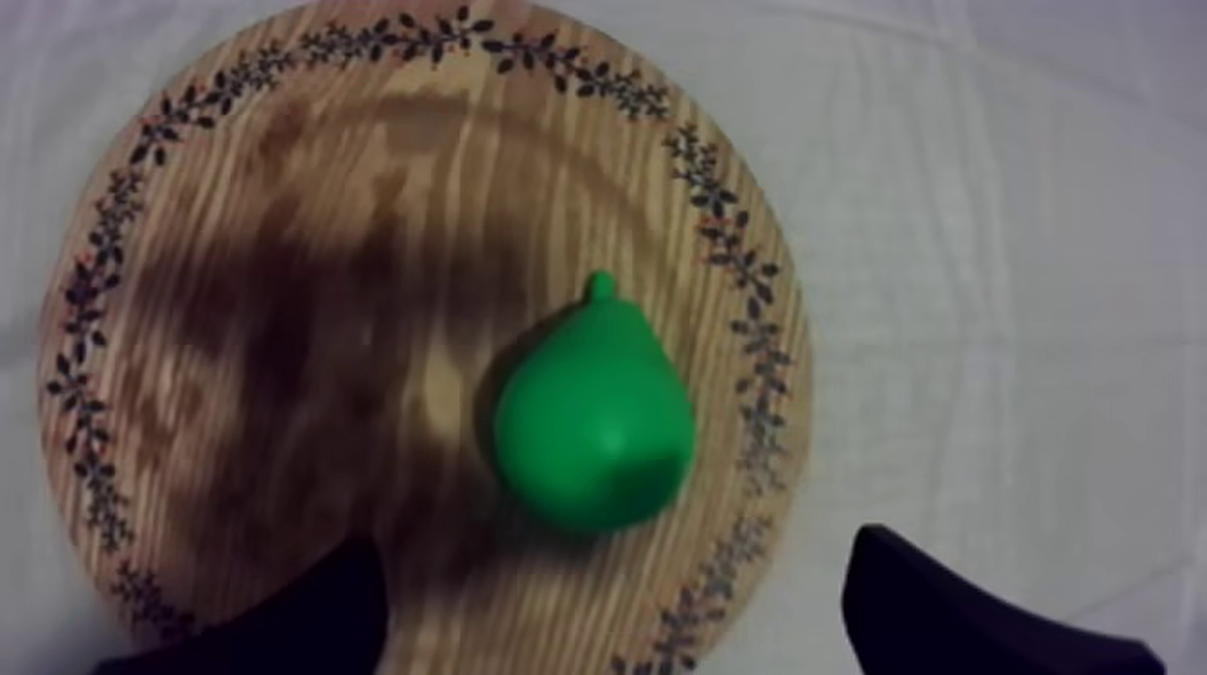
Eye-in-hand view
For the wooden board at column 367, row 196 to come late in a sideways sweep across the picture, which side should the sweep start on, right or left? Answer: right
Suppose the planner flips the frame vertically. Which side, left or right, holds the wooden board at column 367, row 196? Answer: left
